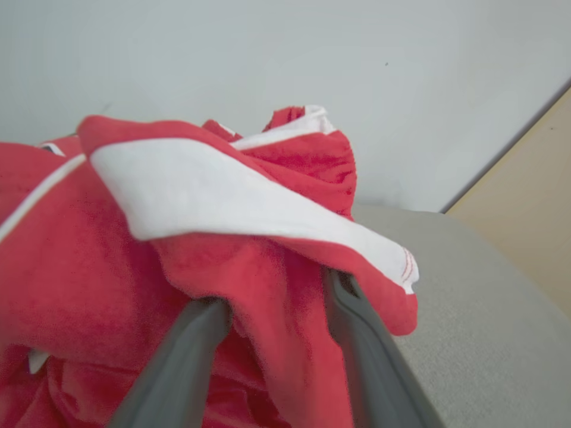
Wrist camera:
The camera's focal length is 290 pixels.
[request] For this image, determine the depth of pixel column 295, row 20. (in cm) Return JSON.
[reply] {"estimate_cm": 35.3}
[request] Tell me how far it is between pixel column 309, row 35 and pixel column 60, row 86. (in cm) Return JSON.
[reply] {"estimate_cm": 28.6}
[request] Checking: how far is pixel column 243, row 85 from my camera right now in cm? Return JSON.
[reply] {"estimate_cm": 38.3}
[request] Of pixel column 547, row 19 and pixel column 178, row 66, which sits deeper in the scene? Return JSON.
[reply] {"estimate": "pixel column 547, row 19"}
